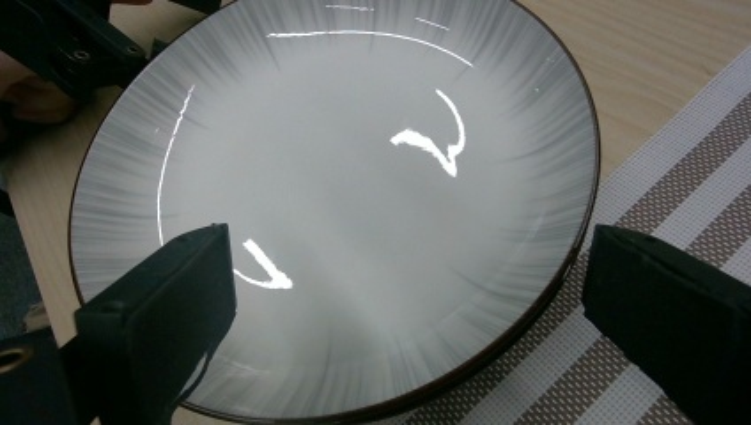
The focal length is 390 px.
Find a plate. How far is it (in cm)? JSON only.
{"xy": [365, 128], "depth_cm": 18.0}
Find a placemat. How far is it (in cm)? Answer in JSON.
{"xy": [564, 379], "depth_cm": 13.0}
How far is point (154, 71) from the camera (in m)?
0.172
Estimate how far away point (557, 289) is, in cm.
10.9
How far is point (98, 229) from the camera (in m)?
0.153
